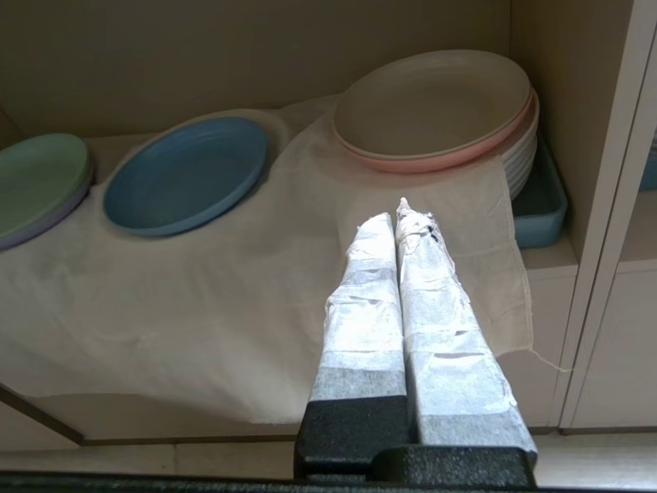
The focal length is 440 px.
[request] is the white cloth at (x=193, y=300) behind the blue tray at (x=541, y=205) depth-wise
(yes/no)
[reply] Yes.
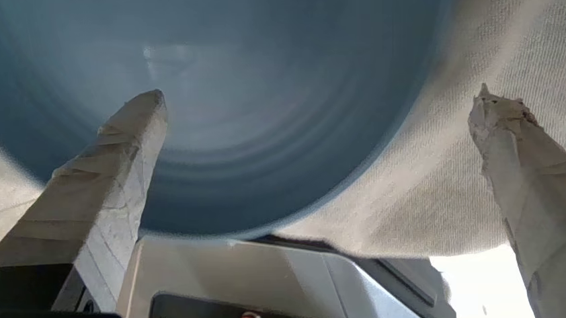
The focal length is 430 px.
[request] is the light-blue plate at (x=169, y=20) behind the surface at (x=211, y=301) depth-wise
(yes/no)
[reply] No.
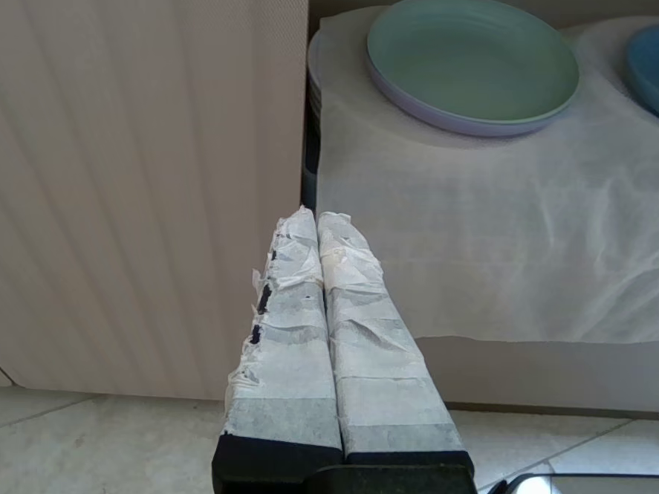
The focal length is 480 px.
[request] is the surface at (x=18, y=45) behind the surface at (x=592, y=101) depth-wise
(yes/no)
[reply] No.
